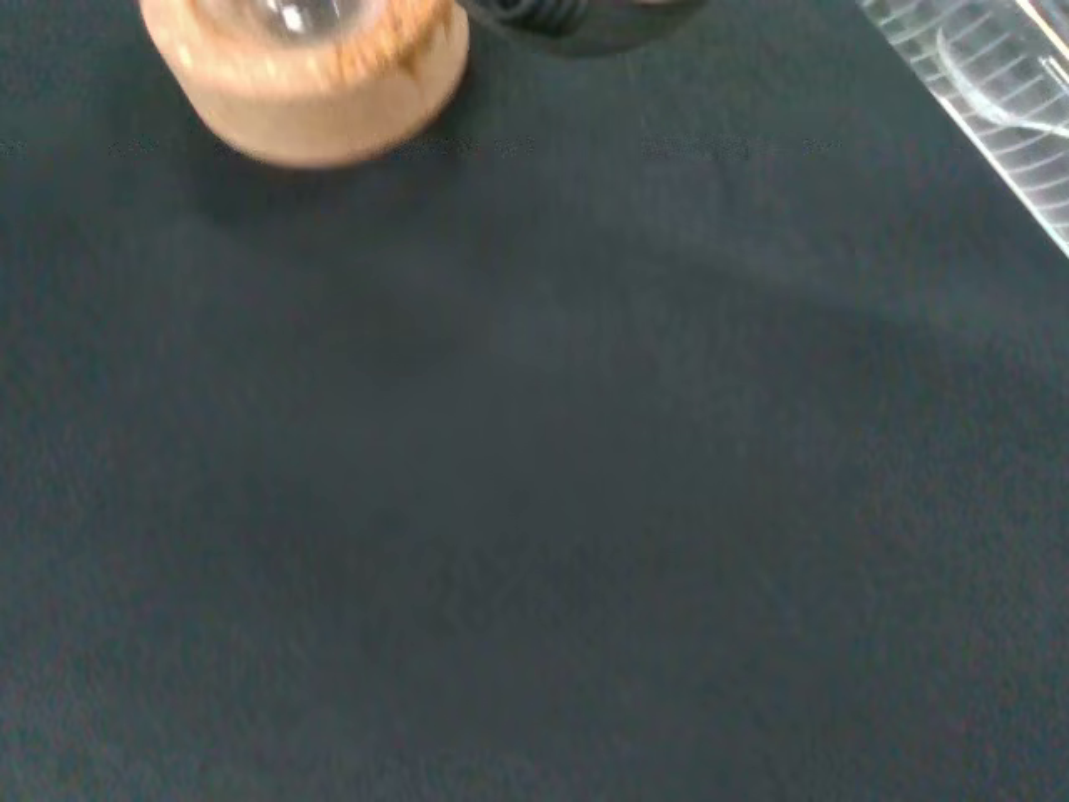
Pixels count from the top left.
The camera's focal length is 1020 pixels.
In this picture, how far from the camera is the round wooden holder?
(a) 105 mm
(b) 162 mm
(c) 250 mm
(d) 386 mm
c
